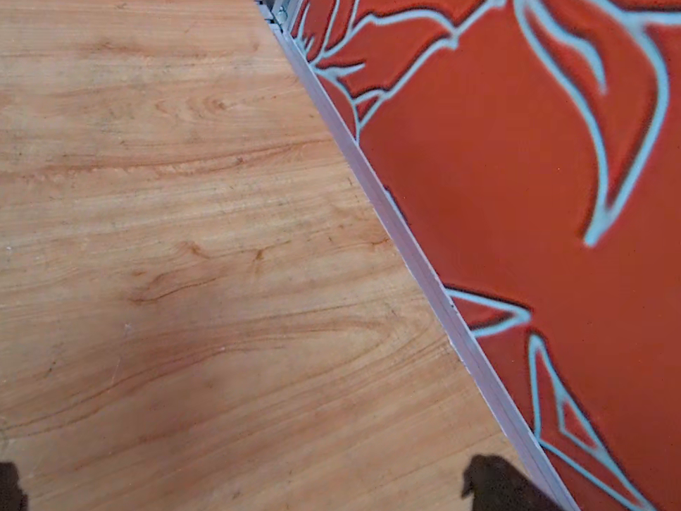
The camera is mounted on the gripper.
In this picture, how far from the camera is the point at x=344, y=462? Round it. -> Around 25 centimeters
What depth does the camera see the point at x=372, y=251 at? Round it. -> Around 33 centimeters
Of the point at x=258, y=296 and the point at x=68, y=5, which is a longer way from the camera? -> The point at x=68, y=5
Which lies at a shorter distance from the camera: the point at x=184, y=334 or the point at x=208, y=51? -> The point at x=184, y=334
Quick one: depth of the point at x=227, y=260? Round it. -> Around 28 centimeters
